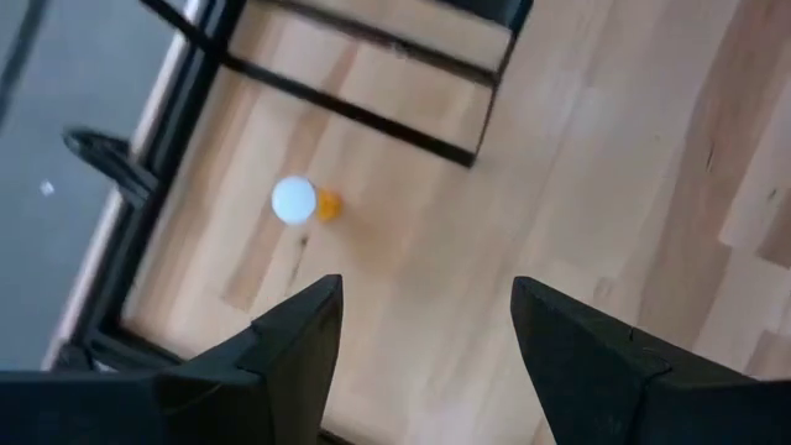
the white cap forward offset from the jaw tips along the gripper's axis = 12.3 cm
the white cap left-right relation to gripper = Left
